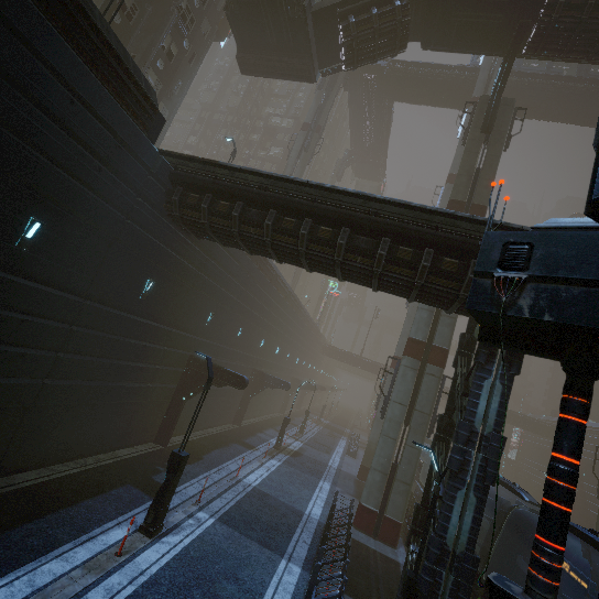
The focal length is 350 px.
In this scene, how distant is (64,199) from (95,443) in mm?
10423

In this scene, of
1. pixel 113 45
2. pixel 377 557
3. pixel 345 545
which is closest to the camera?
pixel 113 45

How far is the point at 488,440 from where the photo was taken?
10.0 metres

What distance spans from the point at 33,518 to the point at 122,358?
233 inches

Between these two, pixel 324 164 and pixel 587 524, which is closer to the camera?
pixel 587 524

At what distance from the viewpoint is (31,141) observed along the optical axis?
834cm

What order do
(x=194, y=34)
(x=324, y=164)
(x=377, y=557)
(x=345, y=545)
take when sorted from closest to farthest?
(x=345, y=545)
(x=377, y=557)
(x=194, y=34)
(x=324, y=164)

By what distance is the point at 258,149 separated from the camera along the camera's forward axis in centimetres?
6143

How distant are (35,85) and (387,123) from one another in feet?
161

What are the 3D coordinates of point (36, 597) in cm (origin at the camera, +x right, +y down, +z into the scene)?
(-558, 629, 754)

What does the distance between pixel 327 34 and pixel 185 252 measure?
58.2 feet

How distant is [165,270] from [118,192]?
4.63m

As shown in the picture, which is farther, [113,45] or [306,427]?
[306,427]

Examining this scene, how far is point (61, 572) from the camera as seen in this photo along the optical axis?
8.48 metres

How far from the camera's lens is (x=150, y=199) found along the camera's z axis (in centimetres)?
1288

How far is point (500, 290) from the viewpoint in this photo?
501 cm

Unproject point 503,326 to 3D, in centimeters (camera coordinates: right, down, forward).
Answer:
(298, 38, 539)

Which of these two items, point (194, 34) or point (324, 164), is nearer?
point (194, 34)

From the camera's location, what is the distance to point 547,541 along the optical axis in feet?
13.7

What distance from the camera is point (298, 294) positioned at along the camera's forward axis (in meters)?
79.5

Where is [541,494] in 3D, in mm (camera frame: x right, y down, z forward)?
(37787, 30476, 59638)

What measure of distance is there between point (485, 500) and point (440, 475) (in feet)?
3.61

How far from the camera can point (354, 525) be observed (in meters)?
19.0
